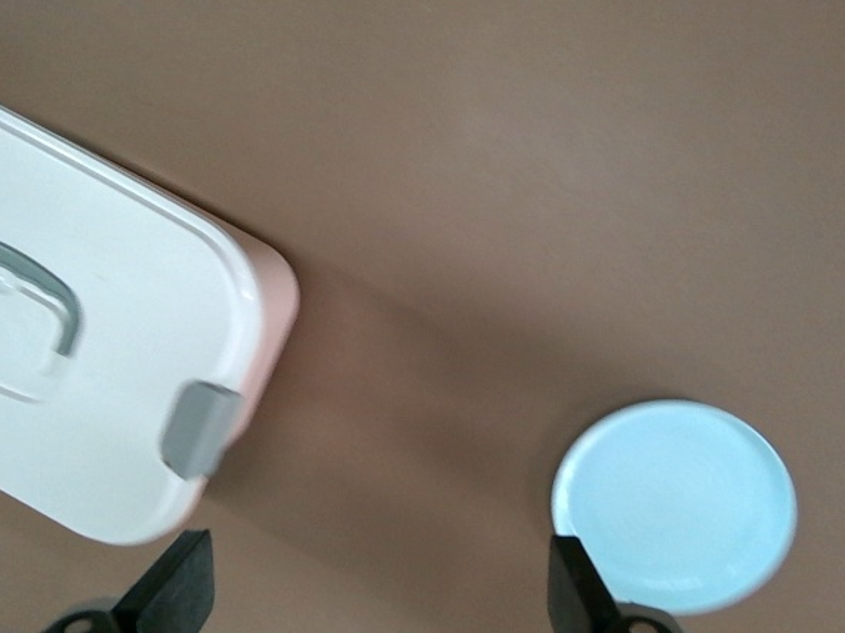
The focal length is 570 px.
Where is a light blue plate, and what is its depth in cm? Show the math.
Location: (675, 496)
Edge pixels: (603, 420), (753, 589)
Size in the image = √((753 - 603)² + (589 - 420)²) = 226 px
Physical size ≈ 18.5 cm
Depth = focal length · physical size / size in the image = 570 · 18.5 / 226 = 46.7 cm
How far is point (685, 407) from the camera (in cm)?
45.5
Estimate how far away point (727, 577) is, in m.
0.471
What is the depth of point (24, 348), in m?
0.365
